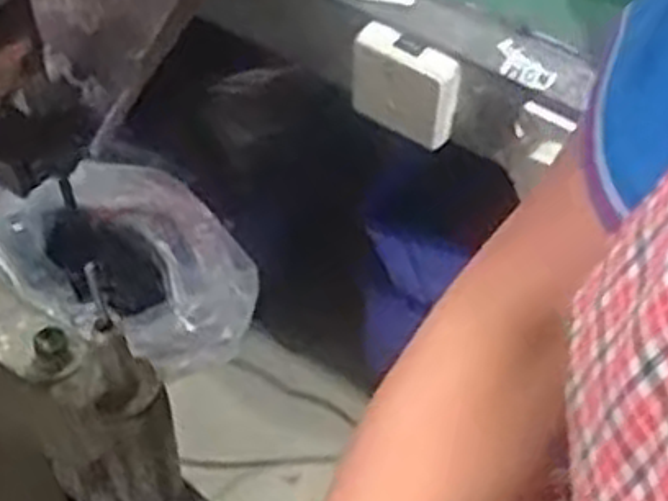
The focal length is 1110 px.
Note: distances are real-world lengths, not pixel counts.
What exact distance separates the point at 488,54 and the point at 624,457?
607 mm

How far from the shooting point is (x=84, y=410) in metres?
0.600

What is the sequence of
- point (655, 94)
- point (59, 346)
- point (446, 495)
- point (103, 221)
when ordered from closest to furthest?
point (655, 94)
point (446, 495)
point (59, 346)
point (103, 221)

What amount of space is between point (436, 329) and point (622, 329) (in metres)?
0.143

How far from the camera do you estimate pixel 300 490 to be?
150.4 centimetres

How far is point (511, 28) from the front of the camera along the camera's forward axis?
884 millimetres

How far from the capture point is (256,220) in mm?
1590

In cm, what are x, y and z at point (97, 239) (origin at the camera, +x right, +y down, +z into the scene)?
(-15.4, -0.7, 73.5)

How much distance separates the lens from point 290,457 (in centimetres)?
150.7

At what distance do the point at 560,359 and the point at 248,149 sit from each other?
3.930 feet

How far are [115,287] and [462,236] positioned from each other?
54.8cm

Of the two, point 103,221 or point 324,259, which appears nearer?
point 103,221

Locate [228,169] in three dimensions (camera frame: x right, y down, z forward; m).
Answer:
(-0.148, -0.114, 1.571)

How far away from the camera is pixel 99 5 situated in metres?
0.420

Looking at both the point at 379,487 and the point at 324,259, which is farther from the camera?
the point at 324,259

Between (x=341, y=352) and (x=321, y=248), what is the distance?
15.5 centimetres

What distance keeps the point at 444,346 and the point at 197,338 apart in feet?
0.961

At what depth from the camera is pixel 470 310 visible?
424mm

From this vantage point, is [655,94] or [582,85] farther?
[582,85]

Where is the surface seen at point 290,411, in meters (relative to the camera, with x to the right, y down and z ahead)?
(-0.058, 0.216, 1.510)

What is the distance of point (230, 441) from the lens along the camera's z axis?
1466mm

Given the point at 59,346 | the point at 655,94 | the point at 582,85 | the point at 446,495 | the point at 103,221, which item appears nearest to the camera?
the point at 655,94

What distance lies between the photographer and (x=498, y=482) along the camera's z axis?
1.372 ft
